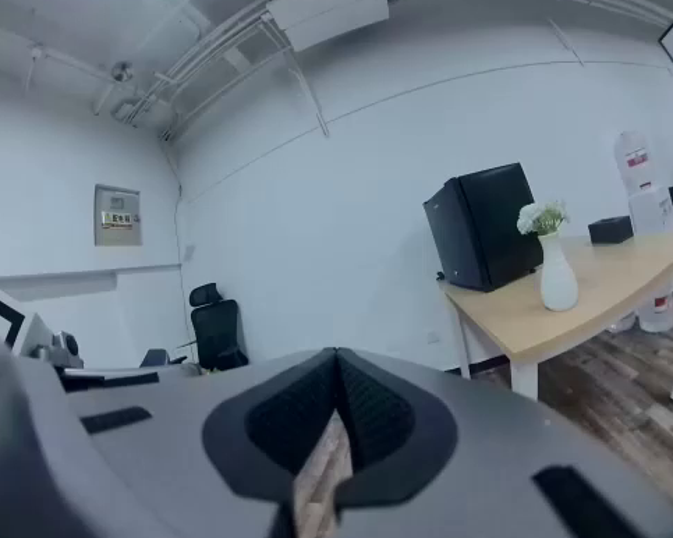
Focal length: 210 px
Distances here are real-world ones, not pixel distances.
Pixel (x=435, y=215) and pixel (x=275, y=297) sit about 1.36 m from each other.
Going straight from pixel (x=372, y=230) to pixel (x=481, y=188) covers 0.80 m.
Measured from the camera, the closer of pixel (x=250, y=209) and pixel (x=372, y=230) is pixel (x=372, y=230).
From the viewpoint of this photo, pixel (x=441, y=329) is 1.37 m away.
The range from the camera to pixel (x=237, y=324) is 1.90 m.
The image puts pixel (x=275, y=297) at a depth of 1.74 m.
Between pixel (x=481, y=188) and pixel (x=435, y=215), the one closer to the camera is pixel (x=481, y=188).
